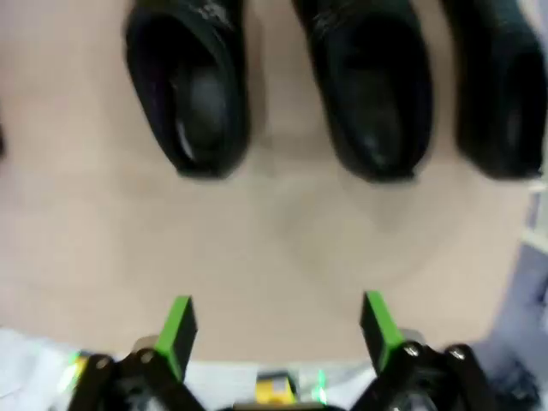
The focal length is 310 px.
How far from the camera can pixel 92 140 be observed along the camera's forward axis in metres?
0.29

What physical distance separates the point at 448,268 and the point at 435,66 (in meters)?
0.24

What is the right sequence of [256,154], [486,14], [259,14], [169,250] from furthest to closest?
[169,250] > [256,154] > [259,14] > [486,14]

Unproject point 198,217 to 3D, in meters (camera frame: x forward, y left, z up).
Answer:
(0.326, 0.082, -0.007)

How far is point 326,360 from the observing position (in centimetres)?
41.6

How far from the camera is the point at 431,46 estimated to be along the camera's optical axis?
0.788 ft

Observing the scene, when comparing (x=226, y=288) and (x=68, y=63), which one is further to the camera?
(x=226, y=288)

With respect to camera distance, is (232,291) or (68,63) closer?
(68,63)

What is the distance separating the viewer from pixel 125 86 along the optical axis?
0.27m

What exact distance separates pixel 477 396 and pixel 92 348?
1.862 feet

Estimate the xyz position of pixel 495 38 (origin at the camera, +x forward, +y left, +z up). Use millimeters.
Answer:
(161, -161, 126)

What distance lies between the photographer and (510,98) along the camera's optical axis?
17.4 cm

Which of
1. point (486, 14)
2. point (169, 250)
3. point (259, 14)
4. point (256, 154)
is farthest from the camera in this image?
point (169, 250)

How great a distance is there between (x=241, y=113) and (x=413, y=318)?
1.132 ft

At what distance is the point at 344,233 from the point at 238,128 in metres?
0.17

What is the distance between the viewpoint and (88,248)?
13.86 inches

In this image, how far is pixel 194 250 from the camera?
343 mm

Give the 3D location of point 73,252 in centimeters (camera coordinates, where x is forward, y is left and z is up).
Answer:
(35.7, 27.2, -5.5)

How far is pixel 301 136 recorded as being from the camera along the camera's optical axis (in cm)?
28.5

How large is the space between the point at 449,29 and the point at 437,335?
0.40 m

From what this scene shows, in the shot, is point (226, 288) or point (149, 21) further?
point (226, 288)

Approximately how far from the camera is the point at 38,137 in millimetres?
290

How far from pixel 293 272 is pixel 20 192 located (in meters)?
0.38
